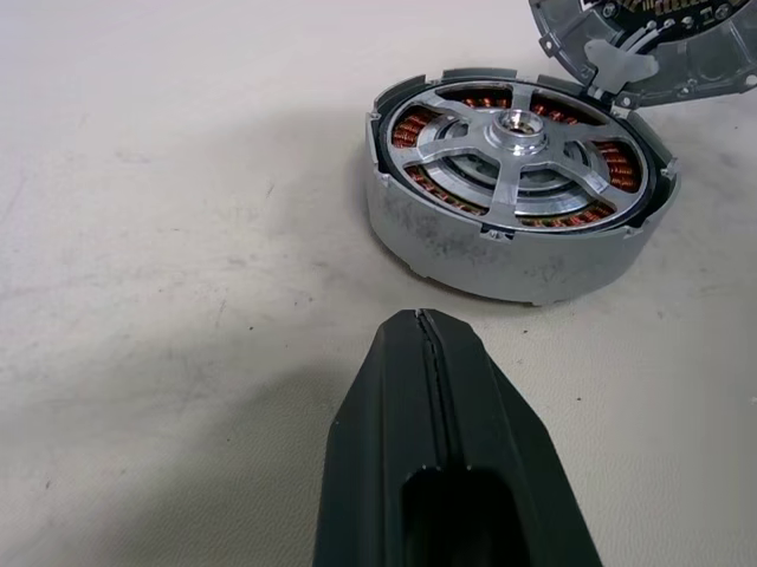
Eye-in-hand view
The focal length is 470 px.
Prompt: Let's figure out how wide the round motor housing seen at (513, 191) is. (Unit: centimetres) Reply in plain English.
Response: Probably around 8.4cm.

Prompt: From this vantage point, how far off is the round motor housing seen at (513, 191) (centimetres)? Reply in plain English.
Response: 13.0cm, roughly.

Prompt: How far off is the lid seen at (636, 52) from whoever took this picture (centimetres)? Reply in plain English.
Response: 14.4cm or so.

